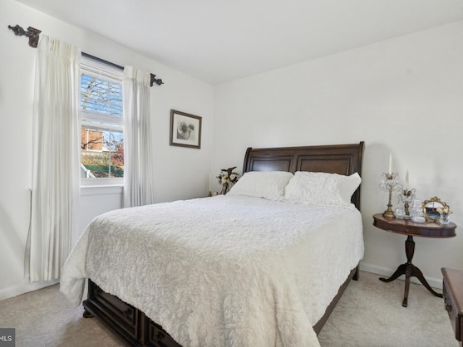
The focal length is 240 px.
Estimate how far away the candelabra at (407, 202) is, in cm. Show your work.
Edge pixels: (411, 188), (404, 216)
Actual span ≈ 28.8 cm
Span in the image = √((411 − 404)² + (216 − 188)²) = 29 px
Distance = focal length × actual span / span in the image = 240 × 28.8 / 29 = 238.3 cm
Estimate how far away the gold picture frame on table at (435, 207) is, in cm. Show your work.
Edge pixels: (421, 209), (449, 209)
Actual span ≈ 25.4 cm
Span in the image = 449 − 421 = 28 px
Distance = focal length × actual span / span in the image = 240 × 25.4 / 28 = 217.7 cm
